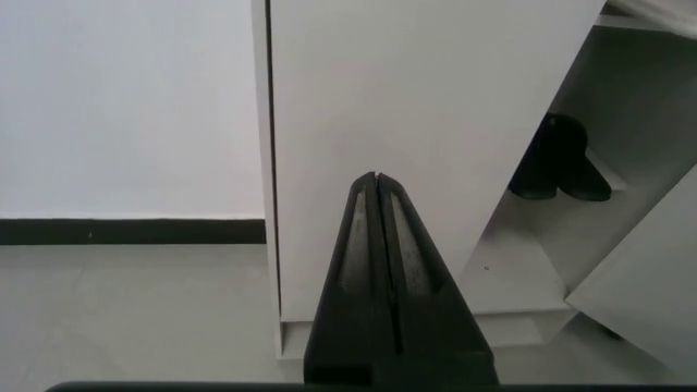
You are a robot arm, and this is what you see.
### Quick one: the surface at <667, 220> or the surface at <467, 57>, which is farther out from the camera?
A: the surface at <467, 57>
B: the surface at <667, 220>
B

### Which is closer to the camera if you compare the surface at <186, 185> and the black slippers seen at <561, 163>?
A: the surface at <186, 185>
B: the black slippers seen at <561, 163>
B

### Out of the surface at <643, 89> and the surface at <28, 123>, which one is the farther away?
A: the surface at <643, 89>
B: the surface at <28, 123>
B

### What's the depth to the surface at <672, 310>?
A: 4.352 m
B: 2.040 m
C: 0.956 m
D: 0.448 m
D

